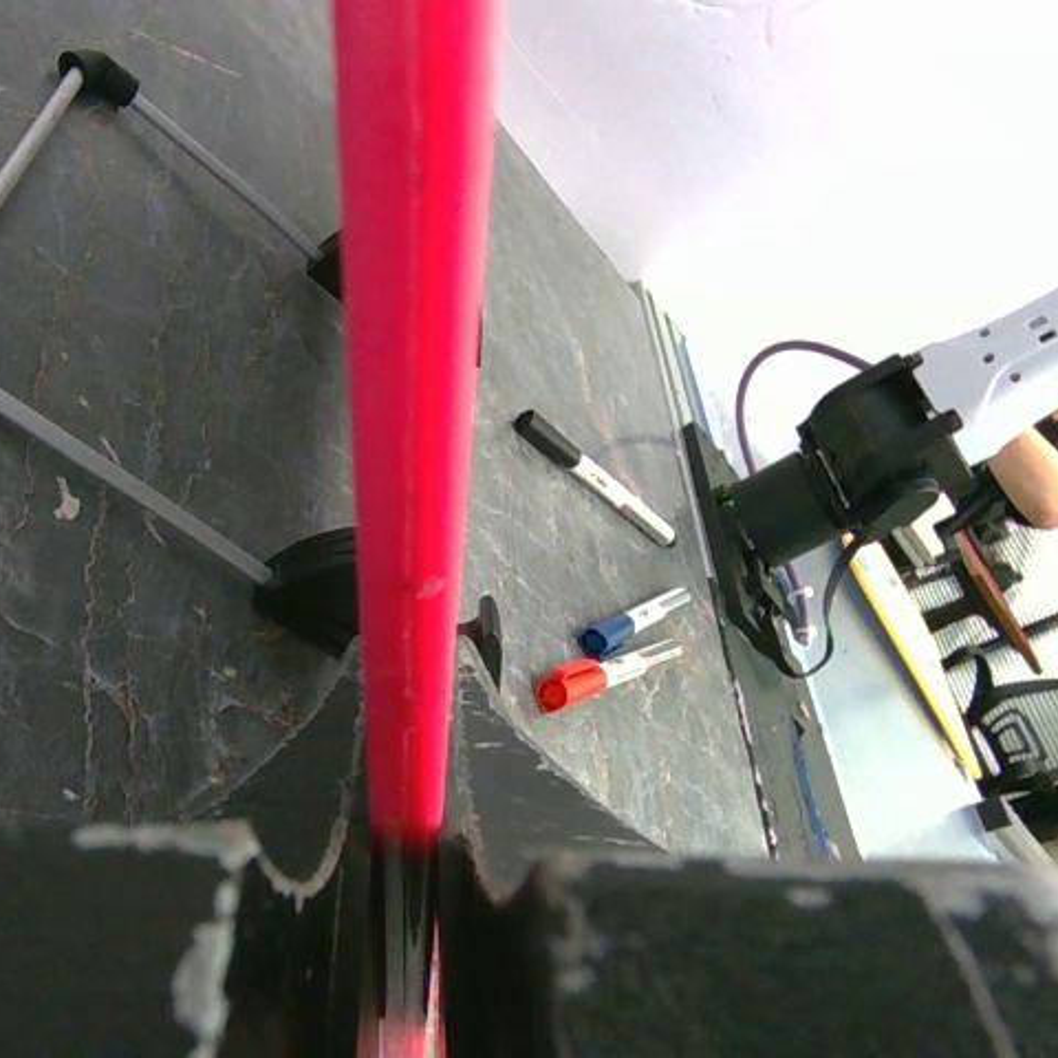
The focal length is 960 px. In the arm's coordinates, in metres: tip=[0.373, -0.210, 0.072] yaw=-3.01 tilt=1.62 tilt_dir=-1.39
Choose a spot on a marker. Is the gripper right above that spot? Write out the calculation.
Marker: at (538, 430)
Spot straight below the gripper: (149, 805)
Offset right in the picture ~ 0.160 m
Offset up in the picture ~ 0.249 m
Picture right, in the arm's axes = (cos(yaw), sin(yaw)) = (cos(-3.01), sin(-3.01)) = (-0.991, -0.131)
Picture up, in the arm's axes = (-sin(yaw), cos(yaw)) = (0.131, -0.991)
Move = offset right * picture right + offset up * picture up = 0.160 * (-0.991, -0.131) + 0.249 * (0.131, -0.991) = (-0.126, -0.268) m
Target = tip + move = (0.373, -0.210) + (-0.126, -0.268) = (0.247, -0.478) m
Length of the move = sqrt((-0.126)**2 + (-0.268)**2) = 0.296 m
Lined up (within 0.02 m)? 0.296 >= 0.02, so no
